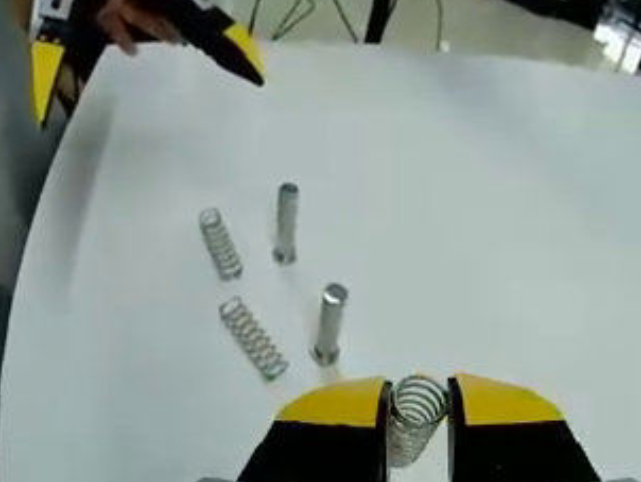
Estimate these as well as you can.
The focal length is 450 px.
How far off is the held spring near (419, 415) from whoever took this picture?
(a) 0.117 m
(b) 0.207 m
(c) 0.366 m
a
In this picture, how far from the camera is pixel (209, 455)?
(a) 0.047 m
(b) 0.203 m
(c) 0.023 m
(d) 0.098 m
b
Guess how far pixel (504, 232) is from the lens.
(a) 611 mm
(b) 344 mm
b
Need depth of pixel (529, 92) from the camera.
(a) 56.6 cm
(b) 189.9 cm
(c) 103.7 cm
a
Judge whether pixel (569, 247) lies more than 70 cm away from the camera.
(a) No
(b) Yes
a
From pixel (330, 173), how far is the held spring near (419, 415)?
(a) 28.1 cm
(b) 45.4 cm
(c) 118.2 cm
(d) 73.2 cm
a
